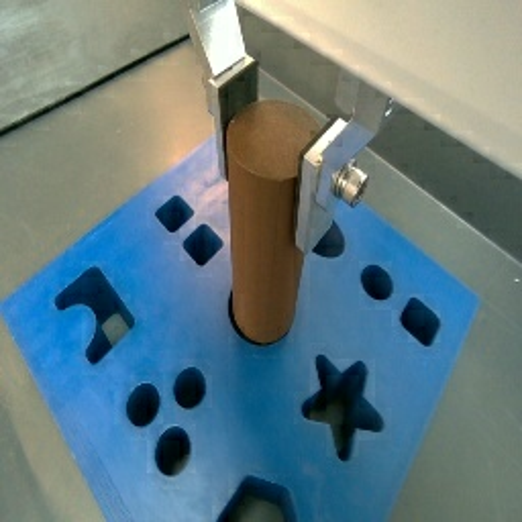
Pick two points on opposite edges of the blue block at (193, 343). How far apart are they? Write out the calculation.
Actual size: about 25.0 cm
Opposite edges: (35, 277), (421, 439)
Apparent size = sqrt((421 - 35)^2 + (439 - 277)^2) = 419 px
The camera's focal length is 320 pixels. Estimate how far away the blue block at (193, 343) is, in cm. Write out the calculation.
Depth = focal length * actual size / apparent size = 320 * 25.0 / 419 = 19.1 cm
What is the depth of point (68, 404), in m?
0.175
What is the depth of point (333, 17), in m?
0.081
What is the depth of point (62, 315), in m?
0.199
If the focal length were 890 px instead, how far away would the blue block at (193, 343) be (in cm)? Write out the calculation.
Depth = focal length * actual size / apparent size = 890 * 25.0 / 419 = 53.1 cm
